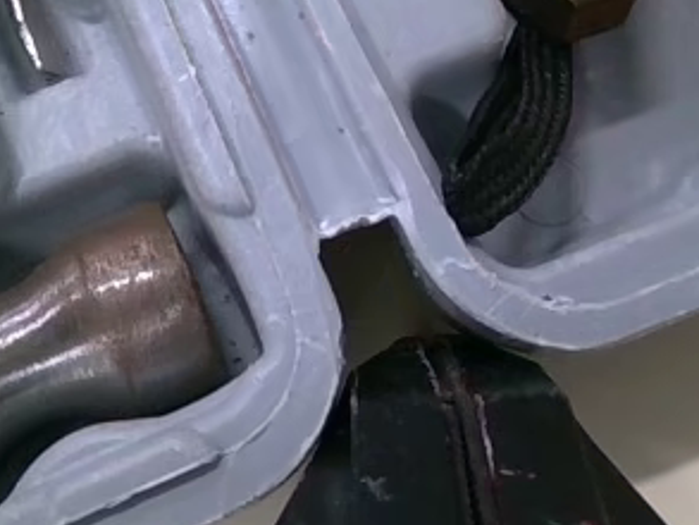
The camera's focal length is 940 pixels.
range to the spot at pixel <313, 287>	78 millimetres
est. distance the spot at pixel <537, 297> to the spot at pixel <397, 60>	28 millimetres
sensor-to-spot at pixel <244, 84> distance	87 millimetres
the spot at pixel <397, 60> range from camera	91 millimetres
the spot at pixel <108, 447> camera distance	74 millimetres
